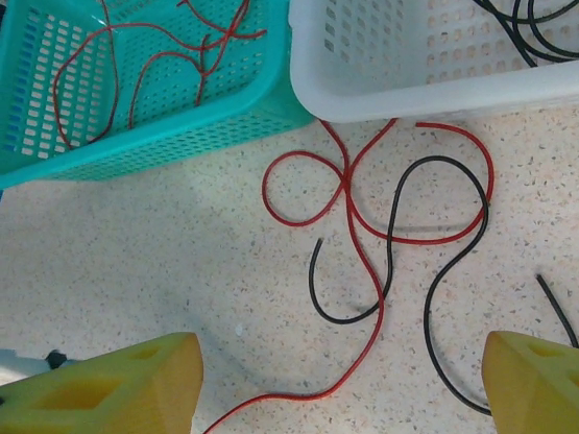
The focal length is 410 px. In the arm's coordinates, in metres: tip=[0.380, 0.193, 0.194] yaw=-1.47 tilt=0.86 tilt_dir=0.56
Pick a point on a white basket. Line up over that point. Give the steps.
White basket: pixel (392, 41)
Where the gripper would land: (476, 333)
Error right in the image: about -0.029 m
Error up in the image: about 0.192 m
Image right, in the arm's axes = (cos(yaw), sin(yaw)) = (cos(-1.47), sin(-1.47)) = (0.101, -0.995)
Image up, in the arm's axes = (-sin(yaw), cos(yaw)) = (0.995, 0.101)
Move = error right * image right + error up * image up = -0.029 * (0.101, -0.995) + 0.192 * (0.995, 0.101) = (0.188, 0.048) m
Target = tip + move = (0.380, 0.193) + (0.188, 0.048) = (0.568, 0.241) m
Length of the move = sqrt(0.188^2 + 0.048^2) = 0.194 m
Already lined up (within 0.02 m)? 0.194 >= 0.02, so no
